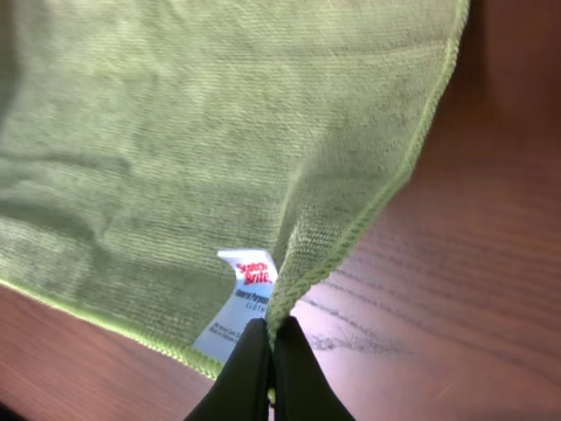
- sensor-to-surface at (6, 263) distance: 8.3 inches
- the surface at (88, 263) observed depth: 7.9 inches
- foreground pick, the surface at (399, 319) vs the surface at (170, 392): the surface at (399, 319)
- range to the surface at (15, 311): 12.0 inches
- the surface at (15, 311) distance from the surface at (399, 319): 11.9 inches
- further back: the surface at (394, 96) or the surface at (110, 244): the surface at (110, 244)
